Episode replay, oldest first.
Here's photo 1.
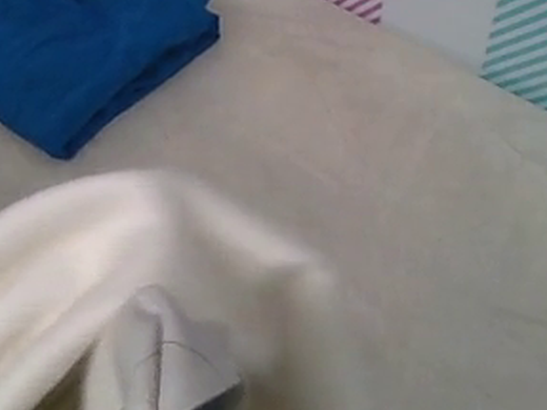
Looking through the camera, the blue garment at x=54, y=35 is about 0.536 meters away.
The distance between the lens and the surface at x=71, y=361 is 0.114 meters.
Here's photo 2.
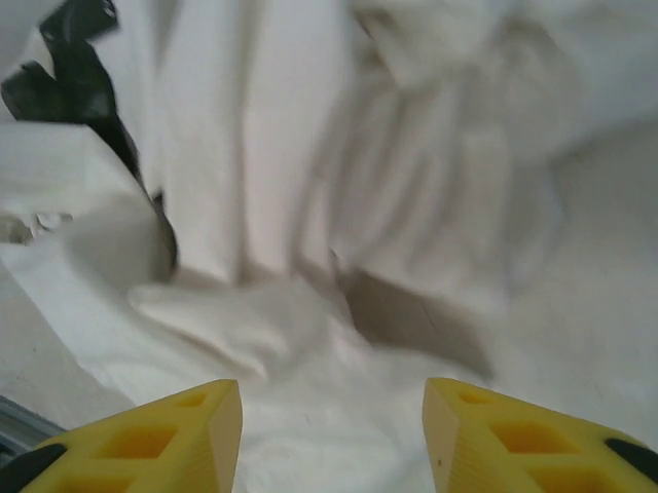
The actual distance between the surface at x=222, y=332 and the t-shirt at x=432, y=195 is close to 0.101 meters.
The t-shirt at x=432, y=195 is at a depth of 0.171 meters.
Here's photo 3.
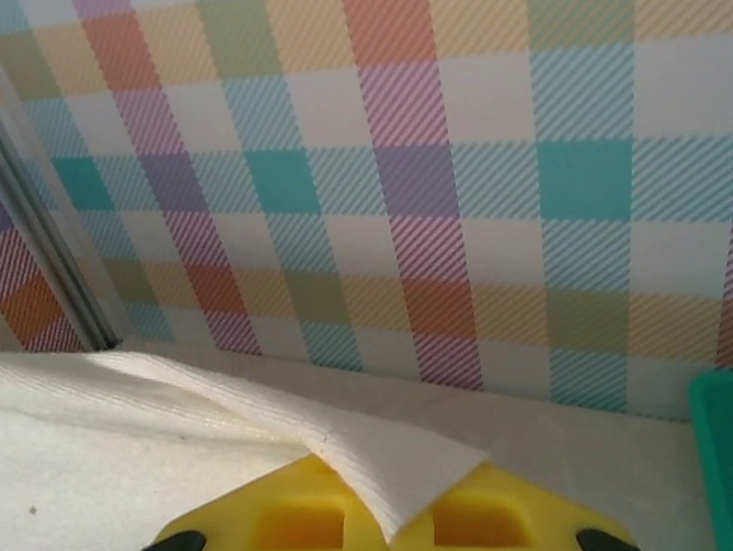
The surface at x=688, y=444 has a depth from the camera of 0.650 meters.
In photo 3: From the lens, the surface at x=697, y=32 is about 0.461 meters away.
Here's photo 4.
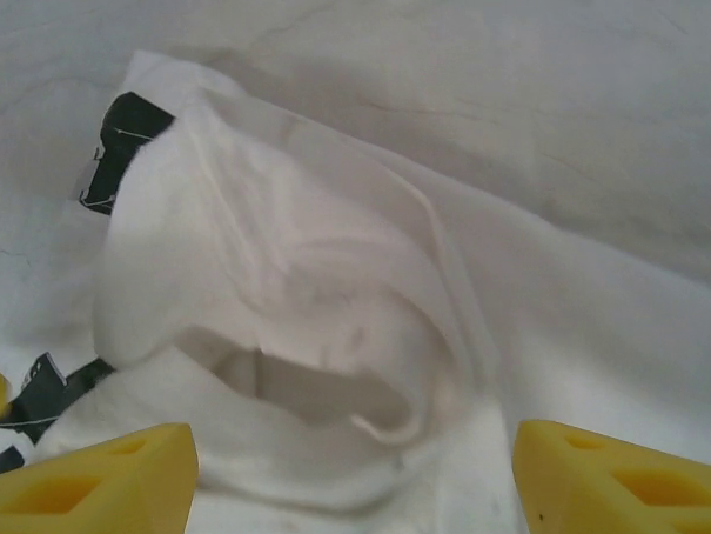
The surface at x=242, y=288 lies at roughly 0.161 meters from the camera.
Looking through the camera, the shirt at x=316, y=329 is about 0.157 meters away.
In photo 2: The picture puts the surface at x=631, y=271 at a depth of 0.152 meters.
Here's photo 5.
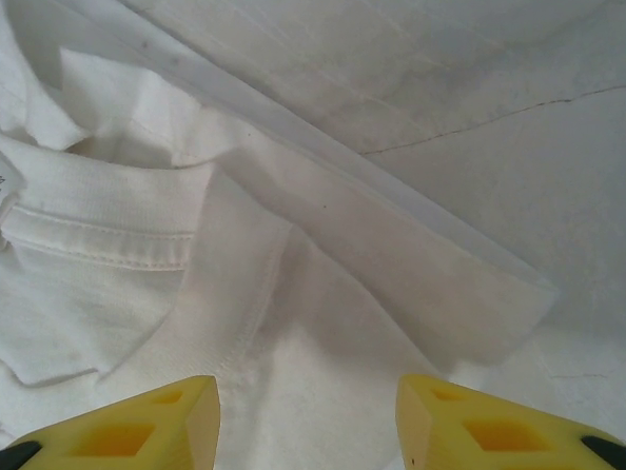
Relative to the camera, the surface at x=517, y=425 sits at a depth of 0.069 meters.
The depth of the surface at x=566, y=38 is 0.104 meters.
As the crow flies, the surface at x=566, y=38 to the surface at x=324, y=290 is 0.088 meters.
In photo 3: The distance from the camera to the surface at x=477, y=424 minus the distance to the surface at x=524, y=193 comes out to 0.130 meters.
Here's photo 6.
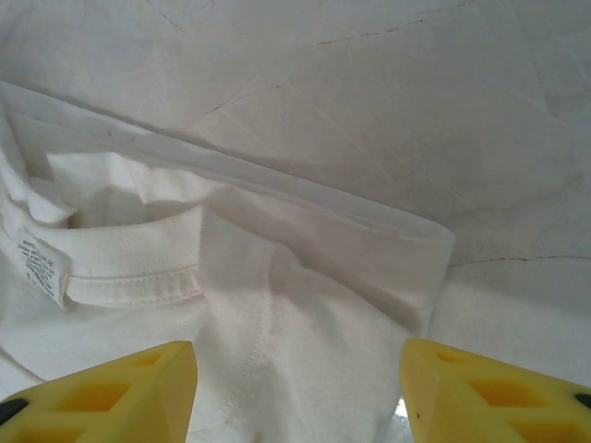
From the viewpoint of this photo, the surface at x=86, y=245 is 0.130 meters away.
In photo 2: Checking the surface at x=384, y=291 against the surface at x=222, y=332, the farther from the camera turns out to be the surface at x=384, y=291.
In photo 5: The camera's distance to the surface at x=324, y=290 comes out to 0.114 meters.
